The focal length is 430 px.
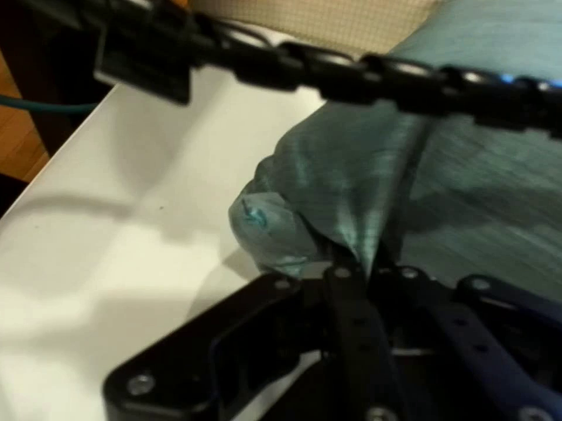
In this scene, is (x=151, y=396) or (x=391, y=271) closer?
(x=151, y=396)

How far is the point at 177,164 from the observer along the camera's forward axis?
0.305 m

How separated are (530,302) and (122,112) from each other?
0.996 feet

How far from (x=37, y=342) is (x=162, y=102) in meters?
0.201

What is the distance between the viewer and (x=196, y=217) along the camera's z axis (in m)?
0.280

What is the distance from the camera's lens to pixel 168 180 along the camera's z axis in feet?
0.967

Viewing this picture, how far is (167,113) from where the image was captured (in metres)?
0.335

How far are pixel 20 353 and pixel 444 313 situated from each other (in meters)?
0.213

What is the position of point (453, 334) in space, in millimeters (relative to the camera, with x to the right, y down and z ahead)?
(37, 27, 94)

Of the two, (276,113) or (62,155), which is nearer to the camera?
(62,155)

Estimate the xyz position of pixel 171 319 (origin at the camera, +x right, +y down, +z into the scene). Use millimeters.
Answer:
(-61, 61, 237)

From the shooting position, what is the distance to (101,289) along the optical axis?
24.3cm

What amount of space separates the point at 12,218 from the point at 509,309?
0.892ft

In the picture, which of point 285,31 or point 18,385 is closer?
point 18,385

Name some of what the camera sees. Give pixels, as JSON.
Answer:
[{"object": "blue pillow", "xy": [343, 158]}]

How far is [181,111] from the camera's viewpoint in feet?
1.113

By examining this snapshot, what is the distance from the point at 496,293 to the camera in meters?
0.117

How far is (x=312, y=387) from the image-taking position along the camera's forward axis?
0.086 meters
